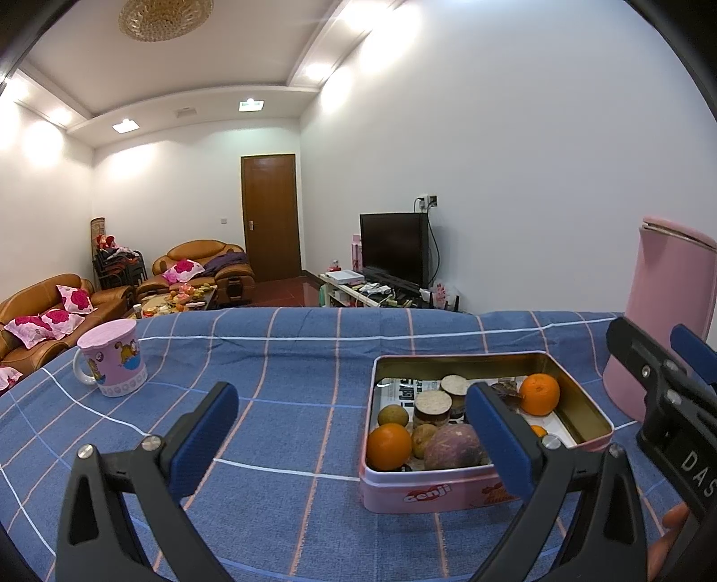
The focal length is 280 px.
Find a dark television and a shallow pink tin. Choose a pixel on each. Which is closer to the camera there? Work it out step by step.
Dark television: pixel (394, 241), depth ≈ 175.2 cm
Shallow pink tin: pixel (449, 492), depth ≈ 13.5 cm
Depths: 13.5 < 175.2
Closer: shallow pink tin
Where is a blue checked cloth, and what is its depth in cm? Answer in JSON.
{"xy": [277, 508], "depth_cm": 15.1}
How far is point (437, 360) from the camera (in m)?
0.270
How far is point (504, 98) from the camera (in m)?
0.867
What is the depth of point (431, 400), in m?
0.222
